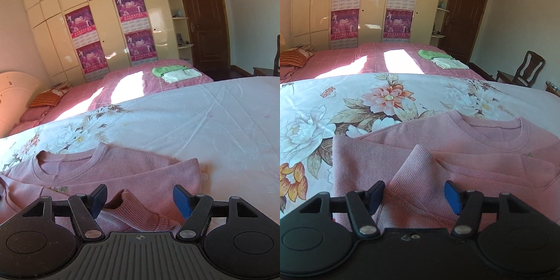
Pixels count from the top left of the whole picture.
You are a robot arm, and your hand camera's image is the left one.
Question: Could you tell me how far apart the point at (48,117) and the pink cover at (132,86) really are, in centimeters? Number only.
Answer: 85.0

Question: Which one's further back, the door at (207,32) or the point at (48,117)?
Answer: door at (207,32)

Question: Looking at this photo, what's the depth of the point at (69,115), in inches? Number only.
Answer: 47.4

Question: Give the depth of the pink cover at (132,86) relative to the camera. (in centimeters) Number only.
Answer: 123.0

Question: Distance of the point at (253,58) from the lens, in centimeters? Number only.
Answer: 197.1

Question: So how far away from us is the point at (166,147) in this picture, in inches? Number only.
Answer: 10.6

